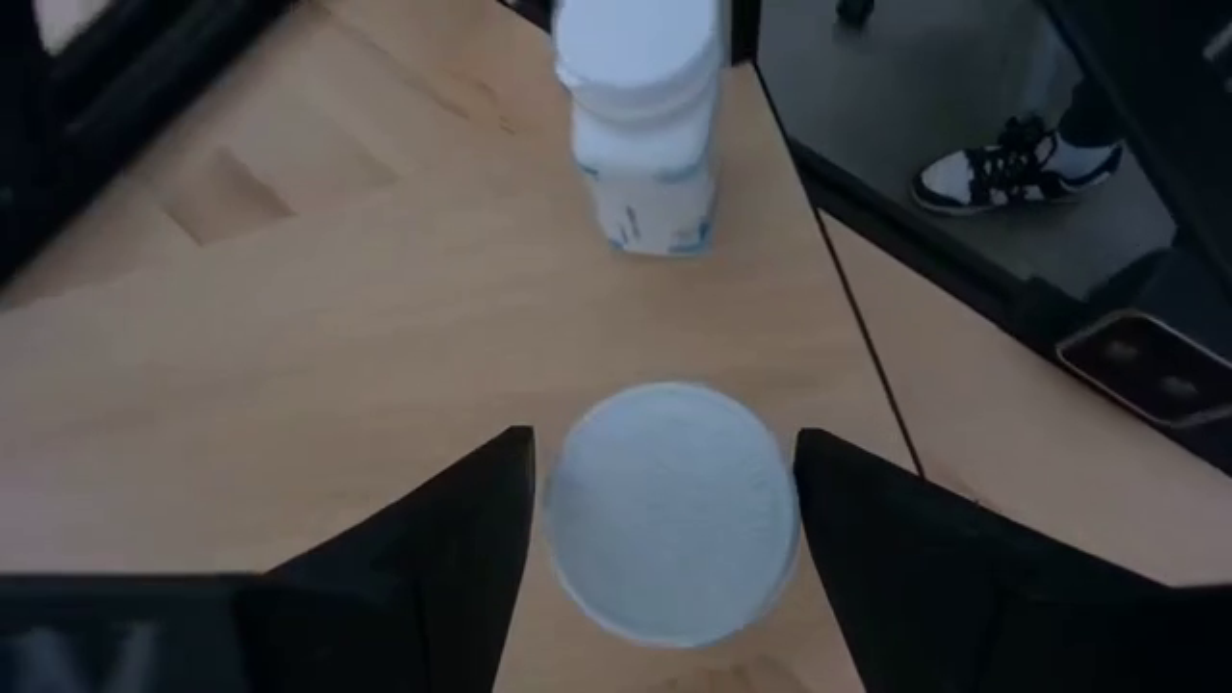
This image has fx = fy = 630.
What's the white cap's width?
The white cap measures 1.6 inches across.
Tell me the distance between the camera and the white cap.
The image puts the white cap at a depth of 3.8 inches.
